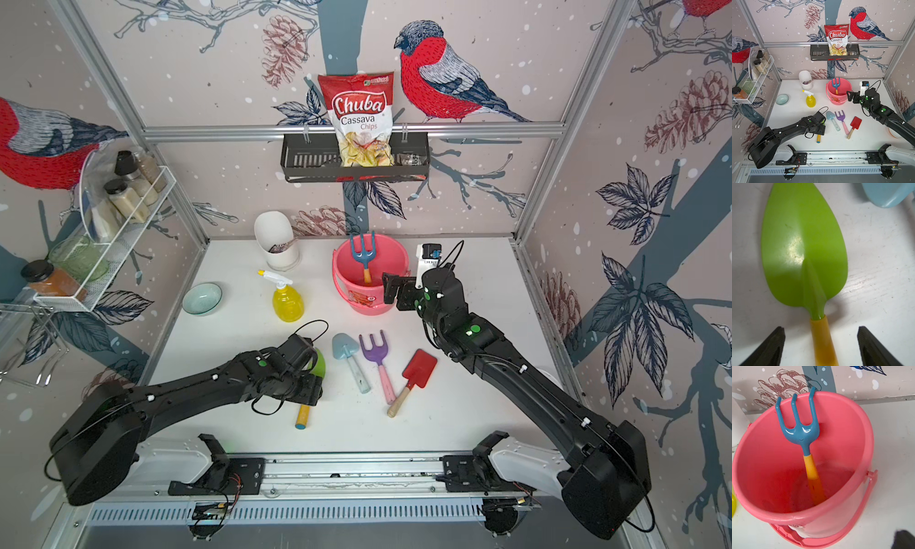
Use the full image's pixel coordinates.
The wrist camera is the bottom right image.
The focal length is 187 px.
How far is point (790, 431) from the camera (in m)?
0.342
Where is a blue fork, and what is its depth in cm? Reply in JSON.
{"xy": [801, 432], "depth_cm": 33.4}
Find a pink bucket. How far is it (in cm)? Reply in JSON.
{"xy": [851, 430], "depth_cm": 31.2}
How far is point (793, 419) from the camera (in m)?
0.350
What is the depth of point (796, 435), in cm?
33.9
